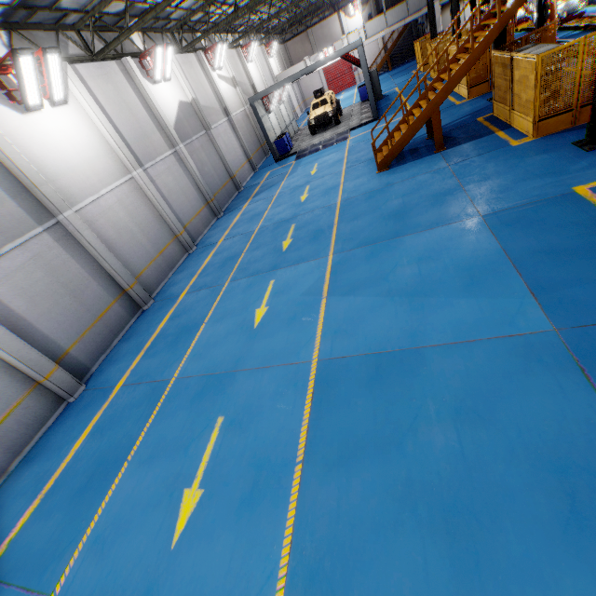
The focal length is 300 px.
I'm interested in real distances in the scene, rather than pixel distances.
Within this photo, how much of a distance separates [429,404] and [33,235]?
11260 millimetres

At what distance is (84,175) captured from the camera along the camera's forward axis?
10.6 metres

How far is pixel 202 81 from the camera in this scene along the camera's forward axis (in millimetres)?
19203

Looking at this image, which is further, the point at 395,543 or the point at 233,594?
the point at 233,594

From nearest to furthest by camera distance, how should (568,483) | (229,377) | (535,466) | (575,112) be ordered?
1. (568,483)
2. (535,466)
3. (229,377)
4. (575,112)

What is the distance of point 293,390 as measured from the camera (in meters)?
5.81

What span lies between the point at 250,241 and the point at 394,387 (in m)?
9.36

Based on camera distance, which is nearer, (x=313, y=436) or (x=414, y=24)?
(x=313, y=436)

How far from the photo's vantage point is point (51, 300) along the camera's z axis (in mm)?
8898

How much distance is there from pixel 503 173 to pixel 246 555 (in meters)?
10.8

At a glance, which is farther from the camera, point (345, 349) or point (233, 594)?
point (345, 349)

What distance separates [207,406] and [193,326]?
3.43 m

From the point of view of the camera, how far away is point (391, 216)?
9.46 meters

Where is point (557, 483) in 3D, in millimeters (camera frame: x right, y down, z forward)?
(2912, 2086, 3346)

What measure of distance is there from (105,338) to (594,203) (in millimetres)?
13857

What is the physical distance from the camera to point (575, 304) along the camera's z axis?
484 cm

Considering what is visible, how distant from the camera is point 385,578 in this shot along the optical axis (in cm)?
332

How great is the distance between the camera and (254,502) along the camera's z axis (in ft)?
14.8

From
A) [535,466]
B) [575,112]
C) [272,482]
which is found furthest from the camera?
[575,112]

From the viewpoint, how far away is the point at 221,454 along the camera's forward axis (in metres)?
5.37

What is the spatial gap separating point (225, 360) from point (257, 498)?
3385 millimetres

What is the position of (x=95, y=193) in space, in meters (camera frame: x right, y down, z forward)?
(-7.39, -3.82, 10.88)

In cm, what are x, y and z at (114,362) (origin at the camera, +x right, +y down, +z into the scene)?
(-587, 207, 952)
